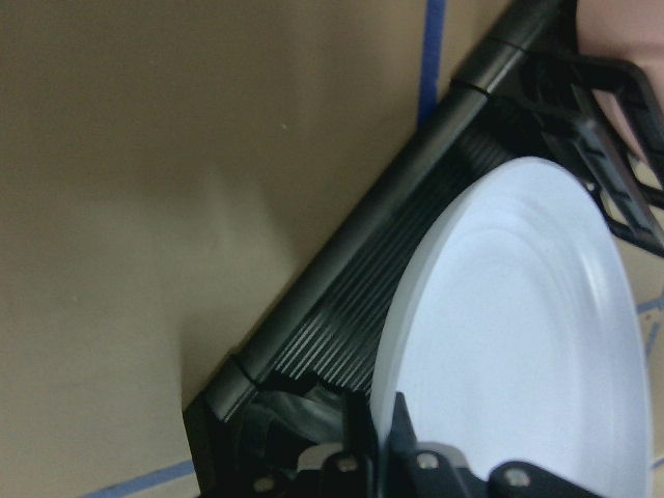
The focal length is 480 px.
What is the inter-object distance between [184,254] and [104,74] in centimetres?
7.5

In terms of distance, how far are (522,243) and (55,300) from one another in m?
0.192

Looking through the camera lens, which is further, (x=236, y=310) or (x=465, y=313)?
(x=236, y=310)

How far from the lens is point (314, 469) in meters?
0.118

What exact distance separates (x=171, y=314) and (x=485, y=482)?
0.490 feet

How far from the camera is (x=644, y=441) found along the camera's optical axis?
23.1 centimetres

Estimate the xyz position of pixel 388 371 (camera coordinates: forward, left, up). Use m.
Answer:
(0.149, -0.017, -0.037)

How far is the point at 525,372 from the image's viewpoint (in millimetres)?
225

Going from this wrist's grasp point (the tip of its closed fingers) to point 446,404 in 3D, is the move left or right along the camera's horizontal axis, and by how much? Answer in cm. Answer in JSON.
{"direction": "right", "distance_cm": 3.3}

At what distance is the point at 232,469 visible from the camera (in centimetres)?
21.9

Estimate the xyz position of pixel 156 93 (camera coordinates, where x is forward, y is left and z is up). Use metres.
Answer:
(0.174, 0.065, 0.057)

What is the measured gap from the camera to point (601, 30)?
0.178 meters

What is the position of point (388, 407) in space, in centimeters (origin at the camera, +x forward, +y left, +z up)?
(14.2, -1.6, -4.6)

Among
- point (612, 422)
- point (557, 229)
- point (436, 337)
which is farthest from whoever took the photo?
point (612, 422)

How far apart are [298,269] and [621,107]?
150 mm

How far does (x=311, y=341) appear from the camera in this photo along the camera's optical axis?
0.229m

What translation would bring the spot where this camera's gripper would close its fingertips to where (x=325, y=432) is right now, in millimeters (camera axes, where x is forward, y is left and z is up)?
(78, 17, -32)

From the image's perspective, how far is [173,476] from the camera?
0.250 meters

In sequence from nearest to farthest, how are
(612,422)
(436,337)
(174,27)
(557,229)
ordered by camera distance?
(174,27) < (436,337) < (557,229) < (612,422)

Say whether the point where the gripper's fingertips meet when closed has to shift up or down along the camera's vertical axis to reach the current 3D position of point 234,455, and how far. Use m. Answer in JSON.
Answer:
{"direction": "down", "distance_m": 0.036}

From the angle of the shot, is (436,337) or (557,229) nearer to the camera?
(436,337)

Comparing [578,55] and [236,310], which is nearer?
[578,55]

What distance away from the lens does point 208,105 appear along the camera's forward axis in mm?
183

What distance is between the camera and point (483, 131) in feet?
0.724

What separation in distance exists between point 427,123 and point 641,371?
15.9cm

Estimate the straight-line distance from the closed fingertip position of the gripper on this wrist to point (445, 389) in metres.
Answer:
0.048

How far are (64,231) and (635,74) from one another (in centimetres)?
21.5
